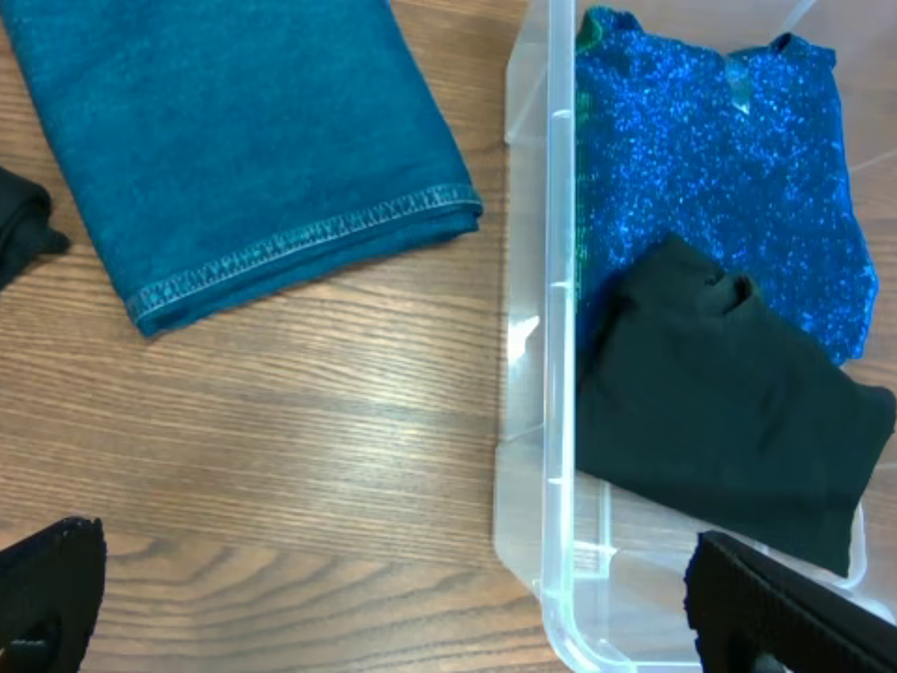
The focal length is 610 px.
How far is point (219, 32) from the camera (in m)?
0.341
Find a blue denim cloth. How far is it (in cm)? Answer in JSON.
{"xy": [247, 131], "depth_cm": 33.4}
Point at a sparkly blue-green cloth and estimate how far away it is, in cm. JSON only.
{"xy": [712, 165], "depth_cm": 39.5}
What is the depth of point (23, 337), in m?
0.349
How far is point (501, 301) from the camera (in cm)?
39.3
